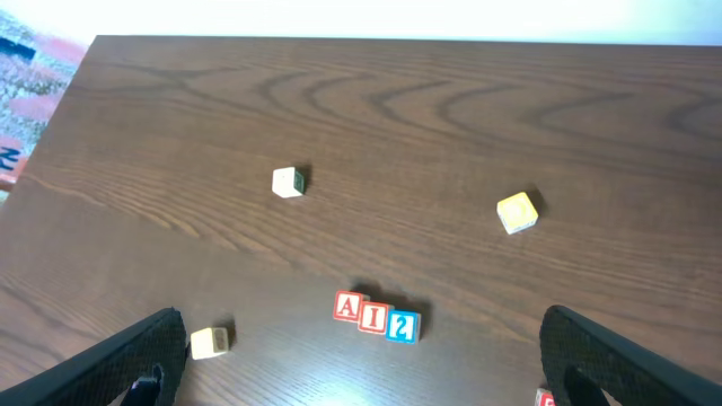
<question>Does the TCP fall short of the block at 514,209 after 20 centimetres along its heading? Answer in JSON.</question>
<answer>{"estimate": true}</answer>
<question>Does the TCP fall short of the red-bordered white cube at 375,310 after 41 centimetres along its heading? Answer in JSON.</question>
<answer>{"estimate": false}</answer>
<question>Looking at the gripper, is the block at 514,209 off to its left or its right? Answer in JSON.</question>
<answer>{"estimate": "right"}</answer>
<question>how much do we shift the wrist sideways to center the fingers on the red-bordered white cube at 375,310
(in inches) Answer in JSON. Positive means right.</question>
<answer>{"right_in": 0.7}</answer>
